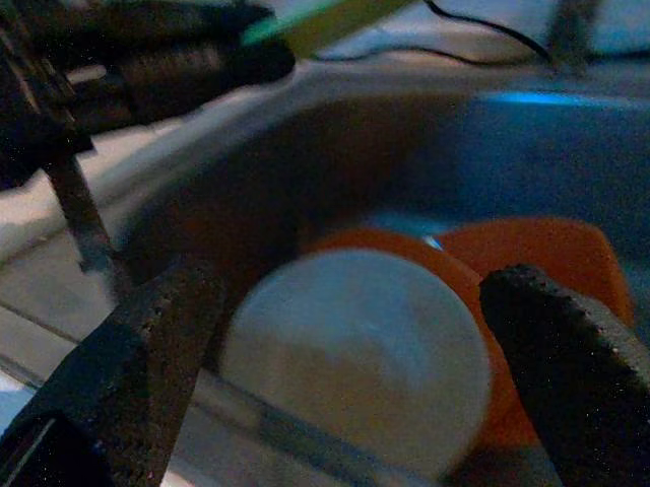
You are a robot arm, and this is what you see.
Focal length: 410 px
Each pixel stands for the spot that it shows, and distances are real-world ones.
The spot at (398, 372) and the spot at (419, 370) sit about 0.013 m from each other.
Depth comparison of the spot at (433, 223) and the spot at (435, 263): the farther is the spot at (433, 223).
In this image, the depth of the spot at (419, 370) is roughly 0.241 m.
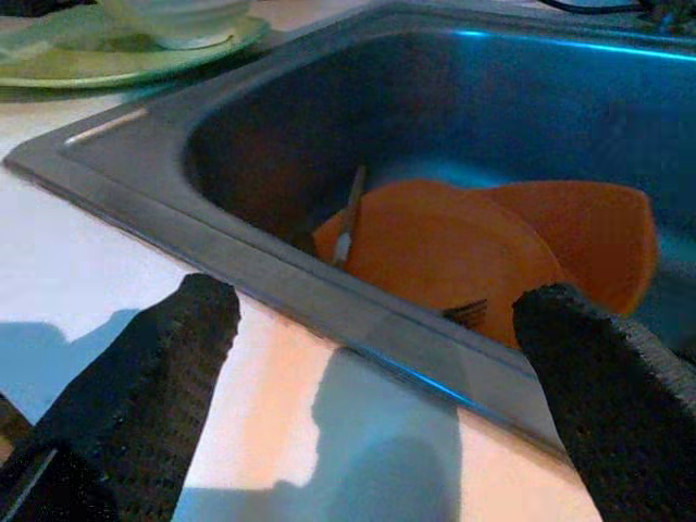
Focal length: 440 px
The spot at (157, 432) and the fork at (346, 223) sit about 0.356 m from each other.
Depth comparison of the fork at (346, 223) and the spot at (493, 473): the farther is the fork at (346, 223).
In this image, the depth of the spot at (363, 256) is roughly 0.379 m.
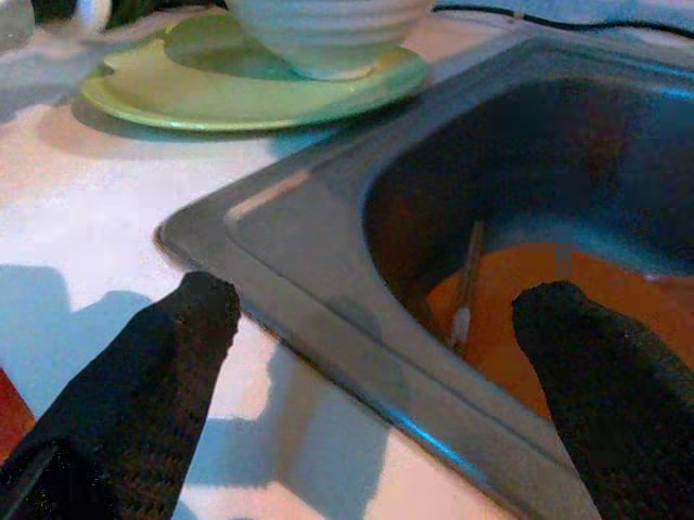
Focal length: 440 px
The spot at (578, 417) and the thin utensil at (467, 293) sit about 0.296 m from each other.
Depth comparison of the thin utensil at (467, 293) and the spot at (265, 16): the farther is the thin utensil at (467, 293).
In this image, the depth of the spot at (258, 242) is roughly 0.182 m.
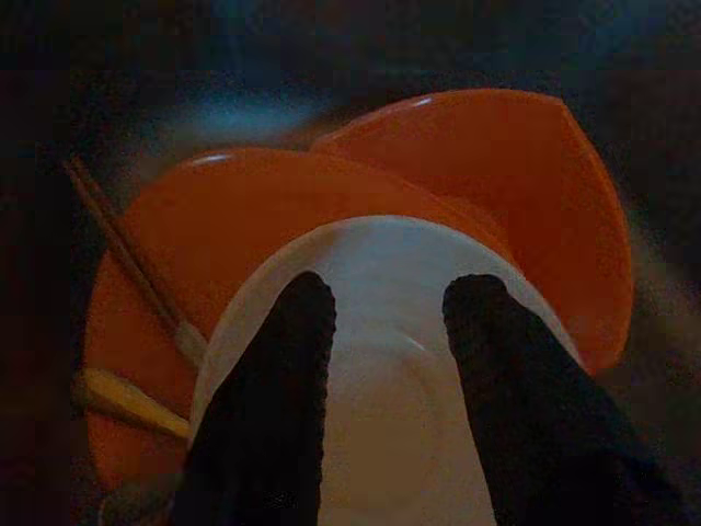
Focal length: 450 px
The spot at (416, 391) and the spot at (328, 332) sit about 0.105 m from each other.
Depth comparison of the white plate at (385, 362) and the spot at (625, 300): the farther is the spot at (625, 300).
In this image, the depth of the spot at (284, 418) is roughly 0.062 m.
